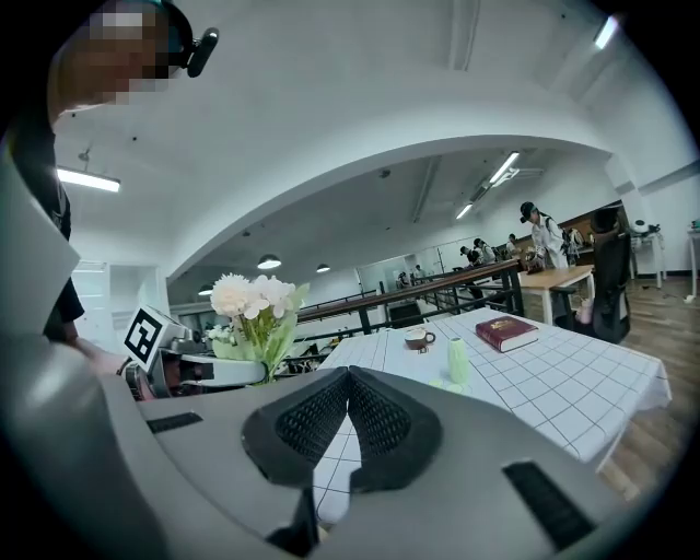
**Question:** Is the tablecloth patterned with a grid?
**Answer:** Yes, with dark grid lines.

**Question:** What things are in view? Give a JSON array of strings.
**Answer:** ["gripper", "flowers", "table", "tablecloth", "brown cup", "light green vase", "dark red book", "people", "railing", "ceiling lights", "black and white marker"]

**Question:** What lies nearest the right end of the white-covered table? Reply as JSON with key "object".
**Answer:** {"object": "dark red book"}

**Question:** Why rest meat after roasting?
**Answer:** So it keeps its juices.

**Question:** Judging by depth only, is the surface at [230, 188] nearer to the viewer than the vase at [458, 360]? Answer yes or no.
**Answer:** No.

